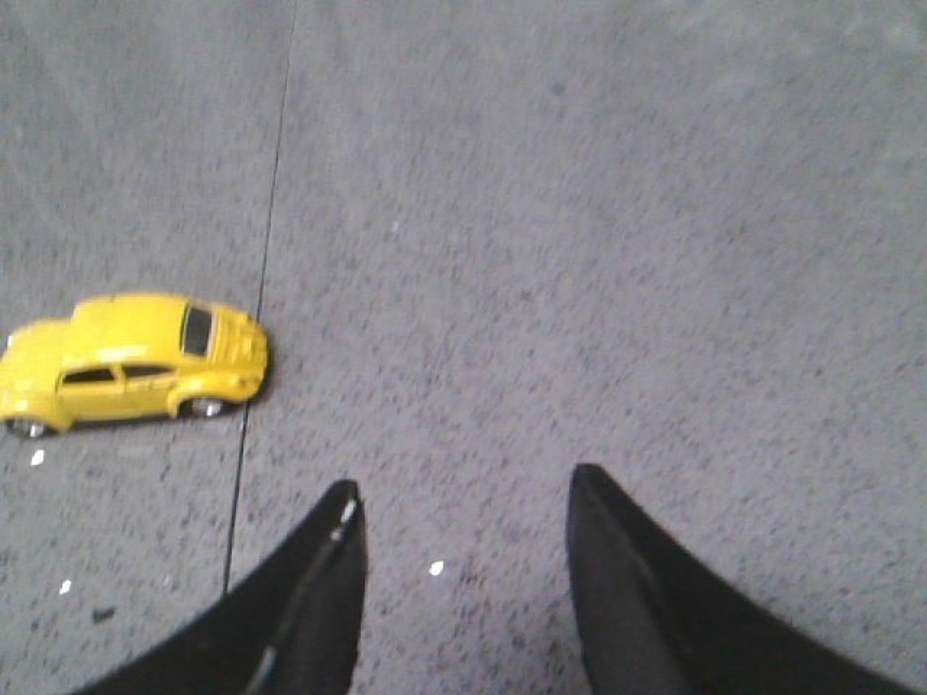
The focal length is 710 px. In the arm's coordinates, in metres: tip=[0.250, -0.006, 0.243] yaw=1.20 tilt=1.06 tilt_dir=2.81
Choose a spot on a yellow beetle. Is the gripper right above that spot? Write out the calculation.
Yellow beetle: at (133, 355)
Where the gripper would land: below the image
Gap right in the image ~ -0.133 m
Gap up in the image ~ 0.116 m
Image right, in the arm's axes = (cos(yaw), sin(yaw)) = (cos(1.20), sin(1.20)) = (0.362, 0.932)
Image up, in the arm's axes = (-sin(yaw), cos(yaw)) = (-0.932, 0.362)
Move = gap right * image right + gap up * image up = -0.133 * (0.362, 0.932) + 0.116 * (-0.932, 0.362) = (-0.156, -0.082) m
Target = tip + move = (0.250, -0.006) + (-0.156, -0.082) = (0.094, -0.088) m
Distance to move = sqrt((-0.156)**2 + (-0.082)**2) = 0.176 m
Lined up (within 0.02 m)? 0.176 >= 0.02, so no
